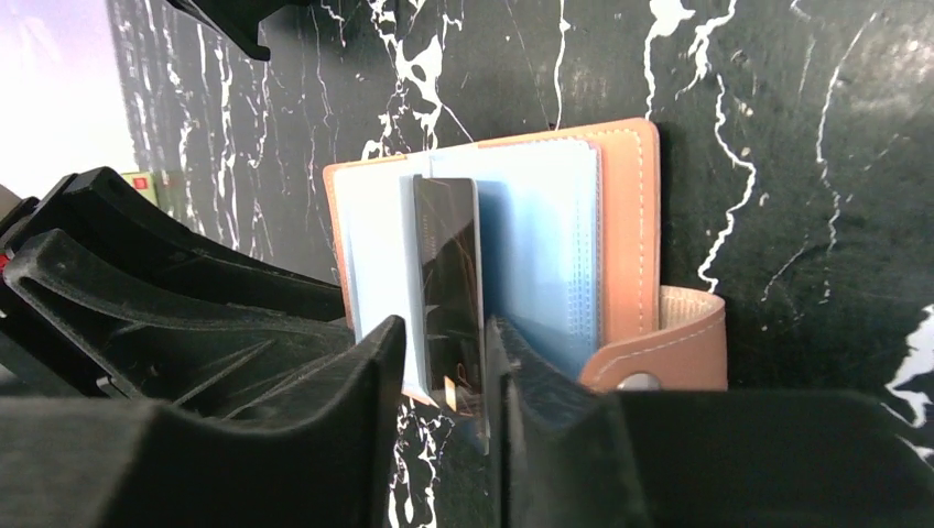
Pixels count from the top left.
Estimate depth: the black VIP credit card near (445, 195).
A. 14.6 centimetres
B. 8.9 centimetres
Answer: A
